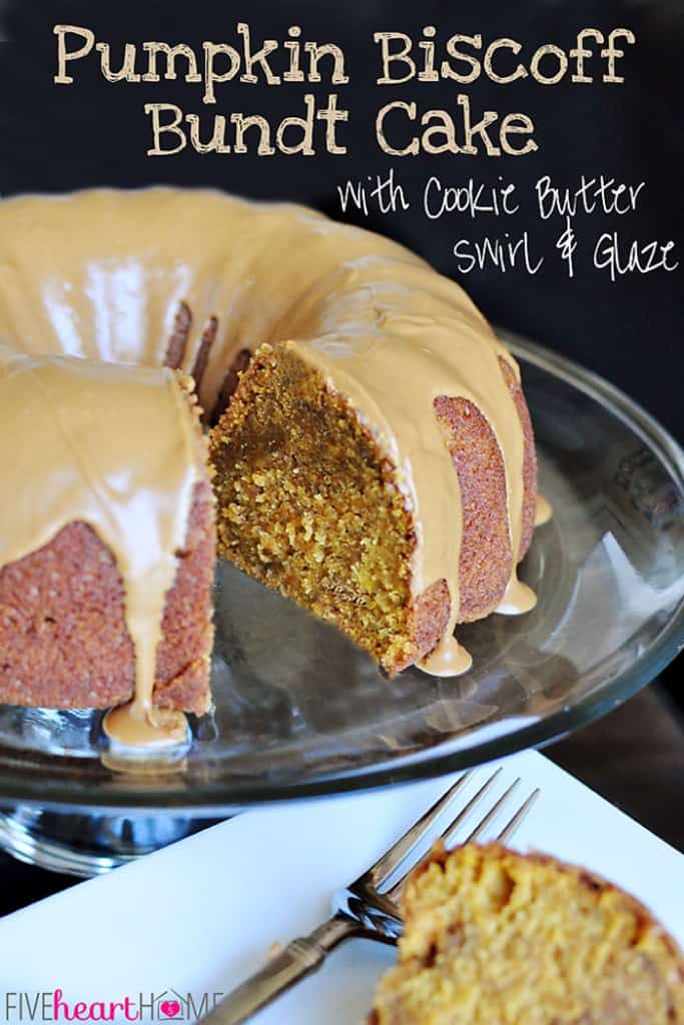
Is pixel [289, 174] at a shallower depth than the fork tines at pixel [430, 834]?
no
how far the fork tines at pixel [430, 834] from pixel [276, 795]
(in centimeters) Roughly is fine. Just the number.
6
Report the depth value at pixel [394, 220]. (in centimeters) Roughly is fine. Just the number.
72
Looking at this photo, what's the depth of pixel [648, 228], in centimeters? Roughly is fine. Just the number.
70
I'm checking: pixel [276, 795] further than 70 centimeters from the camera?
no
